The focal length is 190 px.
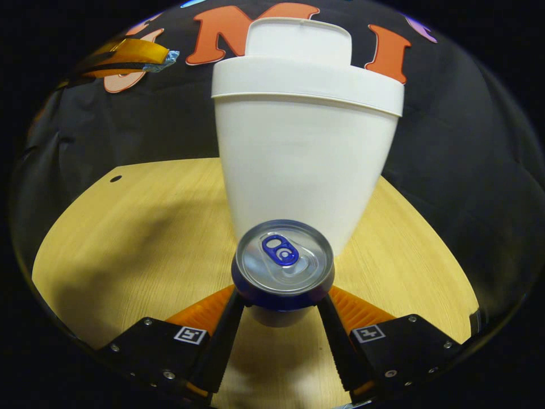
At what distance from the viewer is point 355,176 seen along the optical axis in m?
0.176

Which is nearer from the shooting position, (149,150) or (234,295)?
(234,295)

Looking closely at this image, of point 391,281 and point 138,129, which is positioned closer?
point 391,281

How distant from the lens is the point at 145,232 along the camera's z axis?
0.281 m

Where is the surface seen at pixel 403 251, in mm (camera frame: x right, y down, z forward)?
(240, 96, 258)

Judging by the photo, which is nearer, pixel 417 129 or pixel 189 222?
pixel 189 222

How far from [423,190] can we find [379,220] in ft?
1.270

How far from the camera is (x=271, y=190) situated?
0.184 meters

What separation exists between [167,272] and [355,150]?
29.6 centimetres

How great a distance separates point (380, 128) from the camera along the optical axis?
0.140 meters

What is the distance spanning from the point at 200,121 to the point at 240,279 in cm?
57.1

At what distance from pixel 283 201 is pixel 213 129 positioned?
0.469 metres

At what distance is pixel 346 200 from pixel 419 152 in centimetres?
54.4

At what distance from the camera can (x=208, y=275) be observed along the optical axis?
222 millimetres

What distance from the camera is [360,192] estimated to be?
191 millimetres

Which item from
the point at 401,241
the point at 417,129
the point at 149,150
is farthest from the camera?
the point at 149,150

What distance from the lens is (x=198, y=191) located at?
403 mm

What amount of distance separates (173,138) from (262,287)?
2.120 ft

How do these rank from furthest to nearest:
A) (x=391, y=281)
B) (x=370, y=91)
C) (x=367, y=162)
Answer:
(x=391, y=281) → (x=367, y=162) → (x=370, y=91)

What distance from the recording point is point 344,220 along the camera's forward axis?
217mm

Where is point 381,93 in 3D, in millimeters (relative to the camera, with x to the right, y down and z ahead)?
(98, -117, 113)

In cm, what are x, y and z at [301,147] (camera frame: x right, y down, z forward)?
(2.5, -5.8, 15.4)

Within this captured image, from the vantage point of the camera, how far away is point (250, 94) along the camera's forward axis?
4.83 inches
